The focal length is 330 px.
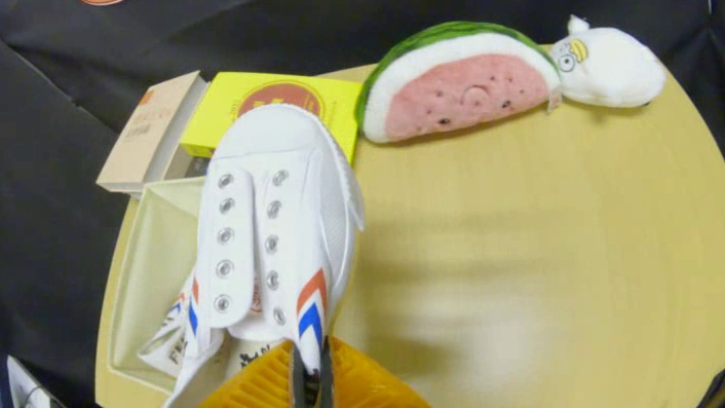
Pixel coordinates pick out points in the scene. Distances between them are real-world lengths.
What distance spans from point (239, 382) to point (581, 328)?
0.361 meters

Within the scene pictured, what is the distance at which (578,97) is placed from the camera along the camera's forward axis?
39.9cm

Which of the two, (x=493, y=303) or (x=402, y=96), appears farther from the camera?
(x=402, y=96)

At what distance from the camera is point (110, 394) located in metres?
0.375

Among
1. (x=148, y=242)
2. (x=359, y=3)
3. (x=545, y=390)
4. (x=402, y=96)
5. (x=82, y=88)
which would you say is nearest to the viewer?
(x=545, y=390)

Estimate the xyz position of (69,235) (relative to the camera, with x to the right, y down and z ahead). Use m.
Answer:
(-0.837, 0.118, 0.670)

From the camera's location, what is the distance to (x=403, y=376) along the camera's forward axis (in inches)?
12.69

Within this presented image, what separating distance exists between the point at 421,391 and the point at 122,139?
2.235 feet

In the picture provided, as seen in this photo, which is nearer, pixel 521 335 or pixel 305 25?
pixel 521 335

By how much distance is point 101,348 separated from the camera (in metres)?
0.434

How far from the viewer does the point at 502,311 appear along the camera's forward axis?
0.330 metres

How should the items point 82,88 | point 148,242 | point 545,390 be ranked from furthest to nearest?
point 82,88
point 148,242
point 545,390

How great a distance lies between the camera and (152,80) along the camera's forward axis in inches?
25.22

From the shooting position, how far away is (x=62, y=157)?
0.629 m

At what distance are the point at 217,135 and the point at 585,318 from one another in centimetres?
56.3

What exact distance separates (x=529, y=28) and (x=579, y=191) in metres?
0.442

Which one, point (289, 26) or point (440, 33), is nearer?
point (440, 33)

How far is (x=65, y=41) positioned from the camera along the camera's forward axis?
1.486 feet

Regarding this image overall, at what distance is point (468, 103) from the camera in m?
0.398

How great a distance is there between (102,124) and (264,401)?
3.418ft

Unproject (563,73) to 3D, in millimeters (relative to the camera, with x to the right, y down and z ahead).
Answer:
(314, -219, 396)

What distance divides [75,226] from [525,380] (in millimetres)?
1099

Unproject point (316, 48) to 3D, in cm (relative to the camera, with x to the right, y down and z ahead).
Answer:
(-8.7, -37.2, 61.8)
